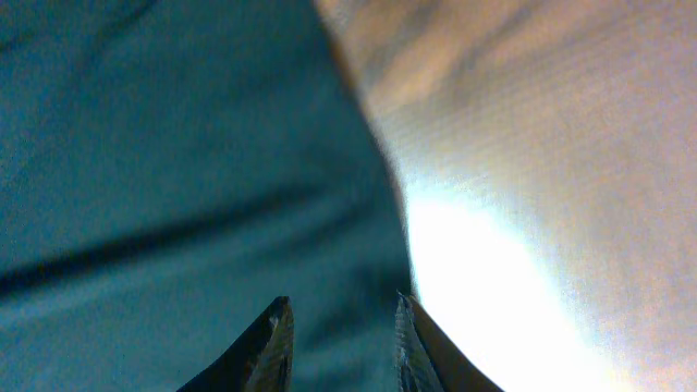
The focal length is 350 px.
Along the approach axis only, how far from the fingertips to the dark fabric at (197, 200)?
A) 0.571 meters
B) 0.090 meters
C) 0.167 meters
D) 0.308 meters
B
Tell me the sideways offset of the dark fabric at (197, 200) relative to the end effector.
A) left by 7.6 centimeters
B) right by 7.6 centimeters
A
